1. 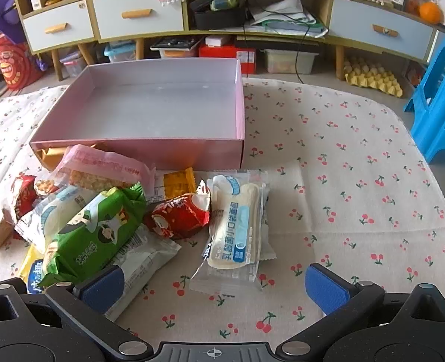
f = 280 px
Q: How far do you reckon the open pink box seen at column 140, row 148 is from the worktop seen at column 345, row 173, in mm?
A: 233 mm.
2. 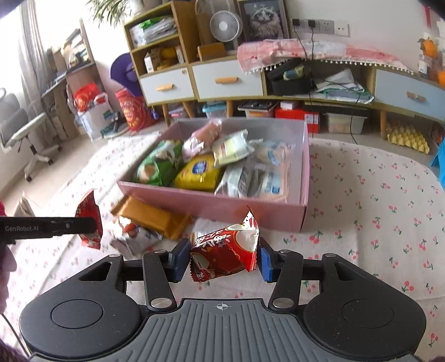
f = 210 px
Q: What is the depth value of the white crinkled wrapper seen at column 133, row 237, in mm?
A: 229 mm.
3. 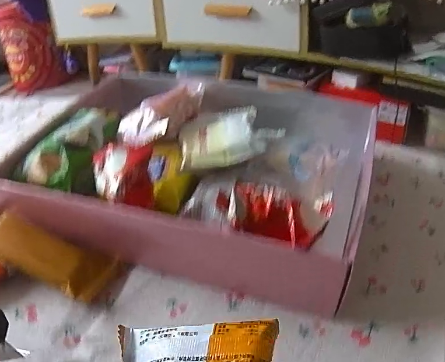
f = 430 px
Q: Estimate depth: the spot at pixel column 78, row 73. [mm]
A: 1556 mm.
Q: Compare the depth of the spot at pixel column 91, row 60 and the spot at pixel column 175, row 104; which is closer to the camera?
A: The spot at pixel column 175, row 104.
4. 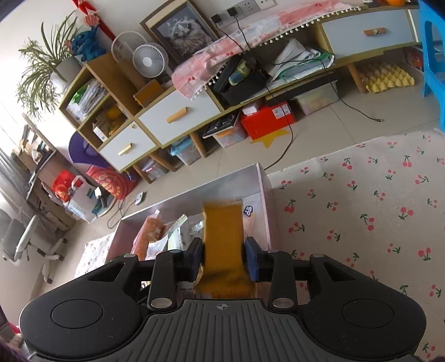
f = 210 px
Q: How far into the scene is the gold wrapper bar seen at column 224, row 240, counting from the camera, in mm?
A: 136 mm.
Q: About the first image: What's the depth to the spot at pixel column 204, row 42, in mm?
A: 1056 mm.
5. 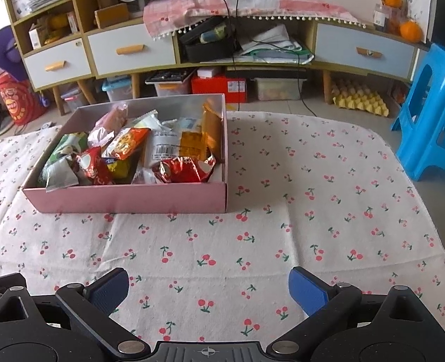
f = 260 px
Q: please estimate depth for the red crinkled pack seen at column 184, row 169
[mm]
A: 265 mm.
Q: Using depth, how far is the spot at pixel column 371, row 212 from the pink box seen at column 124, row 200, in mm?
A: 287 mm.
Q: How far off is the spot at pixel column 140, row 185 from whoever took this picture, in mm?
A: 255 mm.
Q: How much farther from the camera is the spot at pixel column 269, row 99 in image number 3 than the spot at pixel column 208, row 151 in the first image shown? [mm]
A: 105 mm.
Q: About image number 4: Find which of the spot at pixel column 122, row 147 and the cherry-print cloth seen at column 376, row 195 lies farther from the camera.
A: The spot at pixel column 122, row 147.
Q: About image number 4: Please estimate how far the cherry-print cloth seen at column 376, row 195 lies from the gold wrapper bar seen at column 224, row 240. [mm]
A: 160 mm.
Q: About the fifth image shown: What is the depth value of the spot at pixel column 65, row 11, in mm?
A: 923 mm.
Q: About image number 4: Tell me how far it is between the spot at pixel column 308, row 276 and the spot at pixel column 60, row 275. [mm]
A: 2191 mm.
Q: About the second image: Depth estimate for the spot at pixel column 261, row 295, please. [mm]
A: 179 mm.
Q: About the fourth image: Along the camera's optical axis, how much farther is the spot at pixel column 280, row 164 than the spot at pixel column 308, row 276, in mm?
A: 690 mm.
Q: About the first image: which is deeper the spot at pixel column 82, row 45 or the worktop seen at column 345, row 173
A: The spot at pixel column 82, row 45.
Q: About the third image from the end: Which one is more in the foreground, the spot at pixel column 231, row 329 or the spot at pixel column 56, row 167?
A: The spot at pixel column 231, row 329.
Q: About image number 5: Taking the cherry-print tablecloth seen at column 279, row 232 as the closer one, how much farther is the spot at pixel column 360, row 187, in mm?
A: 42 mm.
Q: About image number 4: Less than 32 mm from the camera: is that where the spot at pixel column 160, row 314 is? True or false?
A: False.
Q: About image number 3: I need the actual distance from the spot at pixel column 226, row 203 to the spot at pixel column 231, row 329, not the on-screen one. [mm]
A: 121 mm.
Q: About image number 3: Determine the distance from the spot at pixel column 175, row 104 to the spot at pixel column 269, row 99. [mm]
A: 86 mm.
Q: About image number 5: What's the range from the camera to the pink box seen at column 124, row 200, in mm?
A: 272 mm.
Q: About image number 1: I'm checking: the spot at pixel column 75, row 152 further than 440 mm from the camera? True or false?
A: False.
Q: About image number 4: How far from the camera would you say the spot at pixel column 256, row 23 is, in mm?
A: 628 mm.
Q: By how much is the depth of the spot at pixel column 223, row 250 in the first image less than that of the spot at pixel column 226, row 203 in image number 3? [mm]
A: 50 mm.
